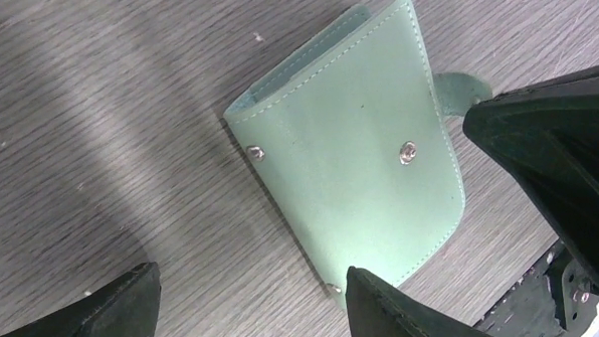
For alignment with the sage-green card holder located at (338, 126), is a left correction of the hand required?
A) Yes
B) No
B) No

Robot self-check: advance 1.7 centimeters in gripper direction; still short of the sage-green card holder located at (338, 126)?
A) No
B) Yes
B) Yes

